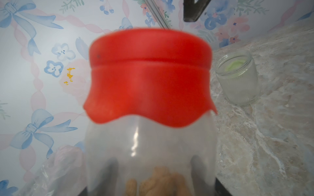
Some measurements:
Judging from the image, the lidless jar at [237, 81] is about 14.2 cm long.
The z-distance from the camera to the lidless jar at [237, 81] is 26.3 cm.
